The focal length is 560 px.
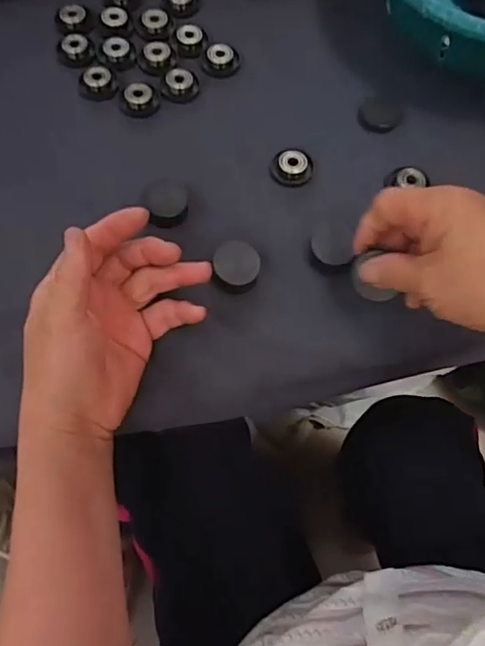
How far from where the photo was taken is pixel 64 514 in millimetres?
298

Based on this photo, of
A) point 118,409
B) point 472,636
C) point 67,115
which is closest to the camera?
point 472,636

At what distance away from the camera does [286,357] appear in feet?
1.223

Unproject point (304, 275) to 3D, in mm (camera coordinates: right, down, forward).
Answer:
(44, -33, 398)

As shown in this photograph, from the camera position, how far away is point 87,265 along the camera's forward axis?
0.315 m

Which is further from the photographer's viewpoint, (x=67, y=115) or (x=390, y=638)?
(x=67, y=115)

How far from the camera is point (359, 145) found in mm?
451

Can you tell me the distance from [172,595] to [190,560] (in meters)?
0.031

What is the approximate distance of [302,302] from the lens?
15.32 inches

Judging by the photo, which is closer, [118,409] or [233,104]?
[118,409]

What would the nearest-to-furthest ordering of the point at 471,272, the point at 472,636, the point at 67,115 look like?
the point at 472,636, the point at 471,272, the point at 67,115

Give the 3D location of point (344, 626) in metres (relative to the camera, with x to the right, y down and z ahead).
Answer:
(0.060, 0.177, 0.324)

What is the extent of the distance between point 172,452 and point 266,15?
39.6 centimetres

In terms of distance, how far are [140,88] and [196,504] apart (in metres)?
0.350

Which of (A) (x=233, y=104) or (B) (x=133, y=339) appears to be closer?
(B) (x=133, y=339)

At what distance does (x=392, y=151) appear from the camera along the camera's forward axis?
1.477 ft

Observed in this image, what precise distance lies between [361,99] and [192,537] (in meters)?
0.397

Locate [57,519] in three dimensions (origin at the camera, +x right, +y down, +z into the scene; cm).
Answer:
(-9.8, 10.4, 29.7)

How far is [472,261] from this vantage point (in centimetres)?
28.8

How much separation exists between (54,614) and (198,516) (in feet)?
0.687

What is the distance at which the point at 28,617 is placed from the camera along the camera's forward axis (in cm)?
28.2

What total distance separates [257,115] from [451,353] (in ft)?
0.815

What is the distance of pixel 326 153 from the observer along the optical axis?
450 millimetres
